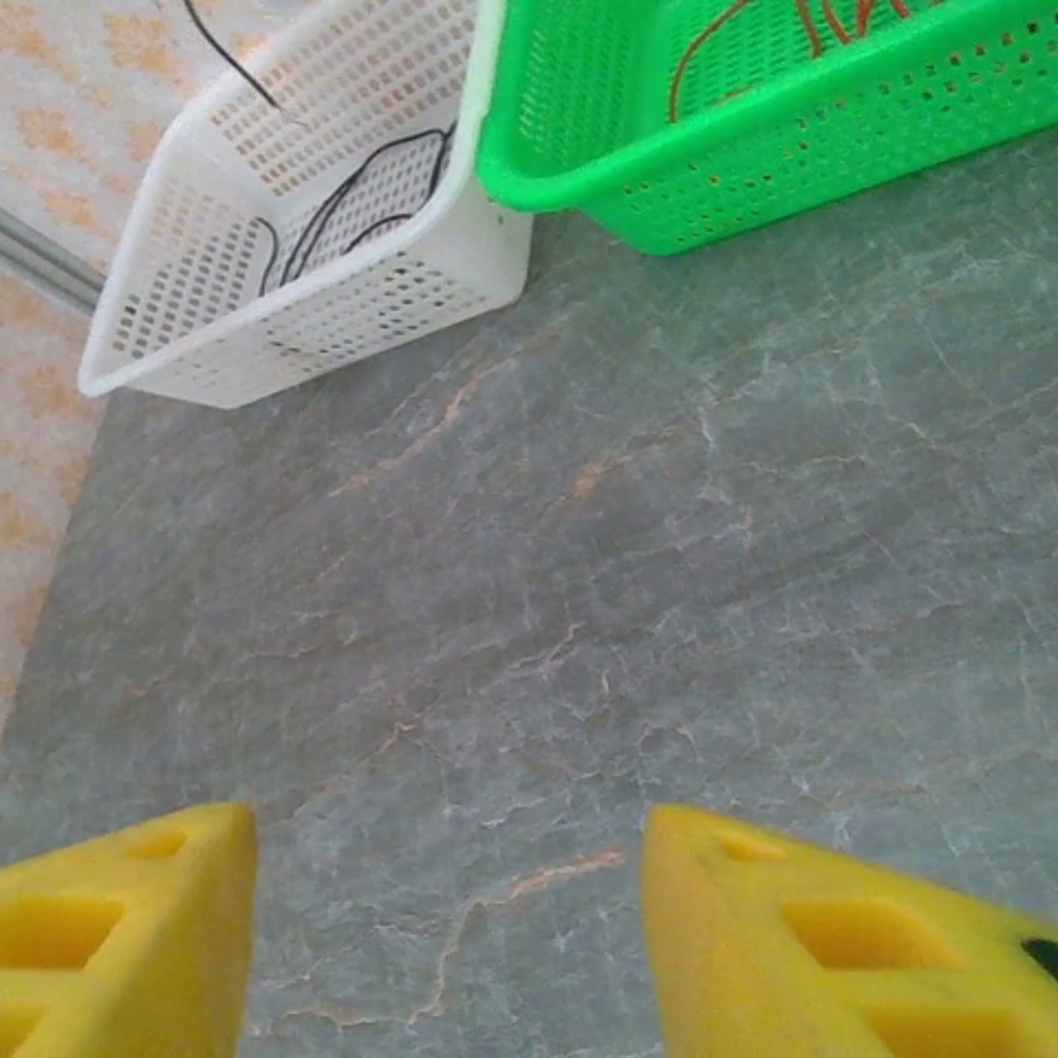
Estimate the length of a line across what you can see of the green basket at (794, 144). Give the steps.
True span ~ 22.3 cm
Edges: (481, 127), (1039, 127)
Span in the image = 1039 - 481 = 558 px
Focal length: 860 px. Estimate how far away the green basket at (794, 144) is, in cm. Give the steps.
Depth = focal length * true span / span in the image = 860 * 22.3 / 558 = 34.4 cm
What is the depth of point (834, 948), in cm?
7.3
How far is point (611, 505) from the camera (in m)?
0.40
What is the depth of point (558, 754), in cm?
36.3
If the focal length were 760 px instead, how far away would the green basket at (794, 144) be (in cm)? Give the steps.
Depth = focal length * true span / span in the image = 760 * 22.3 / 558 = 30.4 cm
